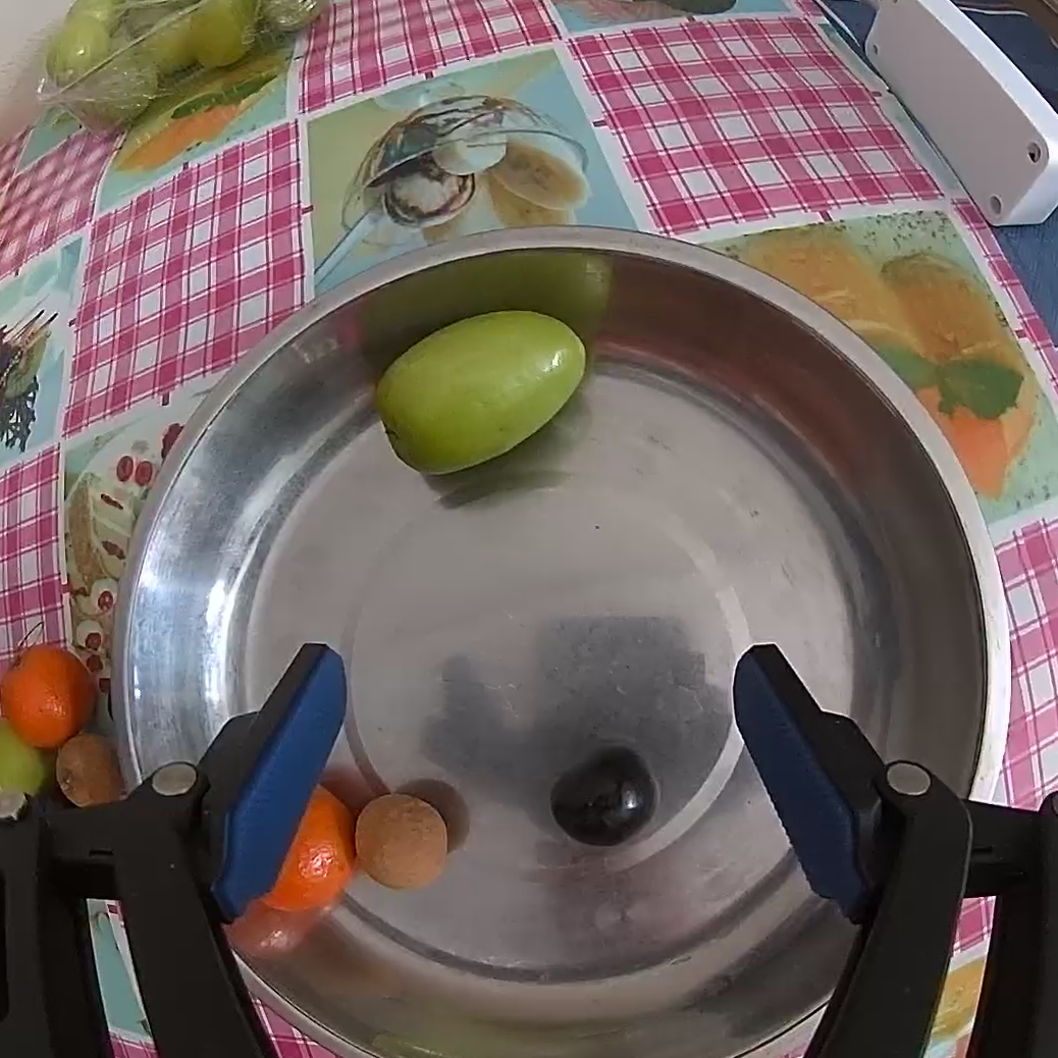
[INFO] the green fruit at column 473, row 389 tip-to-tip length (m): 0.056
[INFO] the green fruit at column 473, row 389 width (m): 0.036
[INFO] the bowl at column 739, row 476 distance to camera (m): 0.169
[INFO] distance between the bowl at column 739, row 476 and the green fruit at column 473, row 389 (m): 0.077
